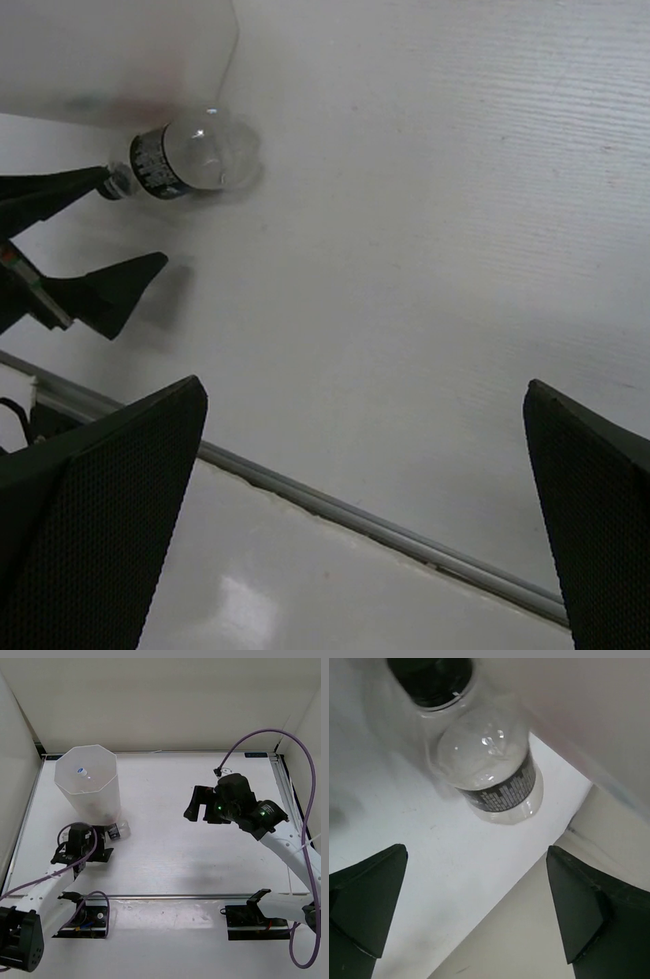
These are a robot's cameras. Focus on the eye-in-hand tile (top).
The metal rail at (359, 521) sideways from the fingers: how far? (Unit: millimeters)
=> left 16
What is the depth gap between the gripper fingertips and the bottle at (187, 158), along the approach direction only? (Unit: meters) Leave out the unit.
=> 0.280
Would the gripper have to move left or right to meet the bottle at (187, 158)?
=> left
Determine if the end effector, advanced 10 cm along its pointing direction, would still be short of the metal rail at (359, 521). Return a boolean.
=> False
